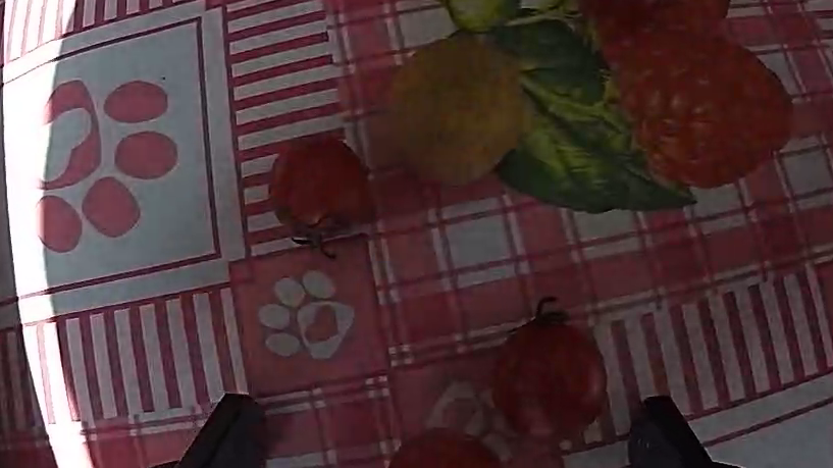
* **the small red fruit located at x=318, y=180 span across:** 1.9 centimeters
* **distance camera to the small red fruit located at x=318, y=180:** 11.6 centimeters
